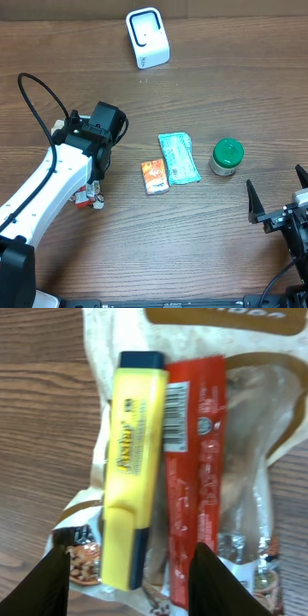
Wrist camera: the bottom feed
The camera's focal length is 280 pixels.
From this photo, how wide is the yellow highlighter seen at (134, 462)? Answer in a sentence.
Answer: A grasp on the yellow highlighter seen at (134, 462) requires a jaw opening of about 2.5 cm.
Give me a length estimate for the yellow highlighter seen at (134, 462). Answer in a sentence.
Answer: Physically, the yellow highlighter seen at (134, 462) is about 11.9 cm in length.
Depth of the yellow highlighter seen at (134, 462) from the viewer? Answer in a sentence.
Answer: Measured from the camera, the yellow highlighter seen at (134, 462) is 13.4 cm away.
Could you estimate how far the red packet seen at (195, 479) is from the camera? Answer in a sentence.
Answer: The camera's distance to the red packet seen at (195, 479) comes out to 13.1 cm.
